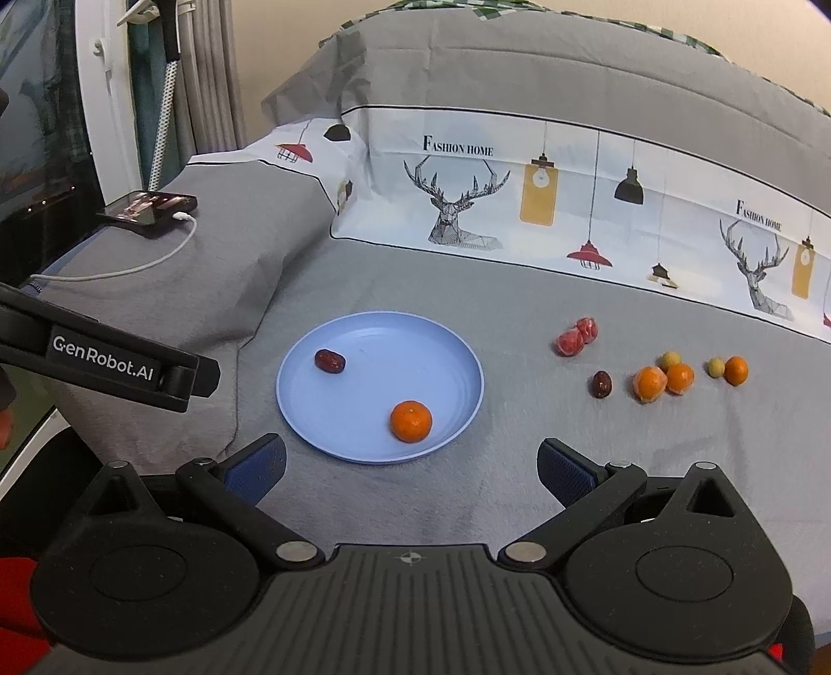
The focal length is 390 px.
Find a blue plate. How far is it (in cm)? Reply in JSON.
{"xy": [399, 357], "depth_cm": 40.8}
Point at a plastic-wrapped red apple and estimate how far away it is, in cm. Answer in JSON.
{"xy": [587, 326], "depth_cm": 42.3}
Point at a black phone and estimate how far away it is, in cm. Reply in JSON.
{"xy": [143, 212], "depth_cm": 33.9}
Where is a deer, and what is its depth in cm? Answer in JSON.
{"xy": [445, 233], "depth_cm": 63.5}
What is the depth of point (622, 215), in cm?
58.0
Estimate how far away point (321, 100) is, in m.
0.71
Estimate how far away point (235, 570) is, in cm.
4.9
